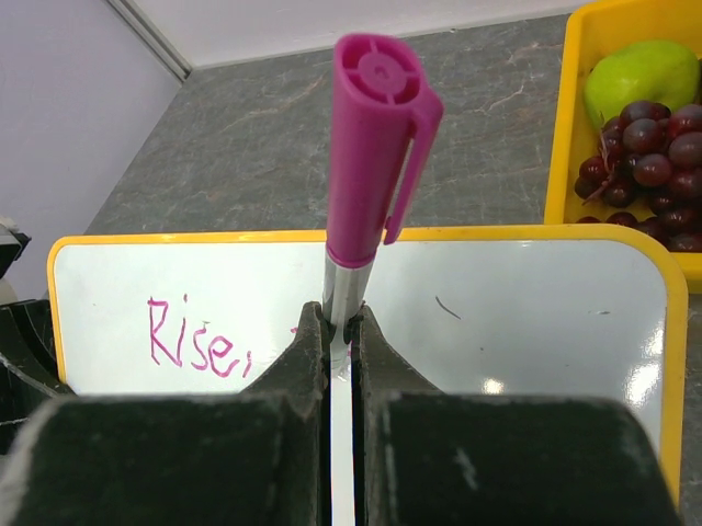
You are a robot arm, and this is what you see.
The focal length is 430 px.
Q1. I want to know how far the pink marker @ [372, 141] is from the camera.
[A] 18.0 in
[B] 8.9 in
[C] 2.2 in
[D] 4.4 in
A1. C

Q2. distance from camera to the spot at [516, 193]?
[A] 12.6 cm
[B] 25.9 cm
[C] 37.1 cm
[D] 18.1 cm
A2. C

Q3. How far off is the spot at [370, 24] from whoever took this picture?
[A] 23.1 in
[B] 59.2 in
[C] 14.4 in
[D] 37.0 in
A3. A

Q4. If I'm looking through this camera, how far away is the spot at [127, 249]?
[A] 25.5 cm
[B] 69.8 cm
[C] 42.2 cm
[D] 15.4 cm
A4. A

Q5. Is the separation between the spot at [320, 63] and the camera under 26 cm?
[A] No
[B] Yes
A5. A

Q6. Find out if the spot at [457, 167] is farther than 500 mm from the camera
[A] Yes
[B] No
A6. B

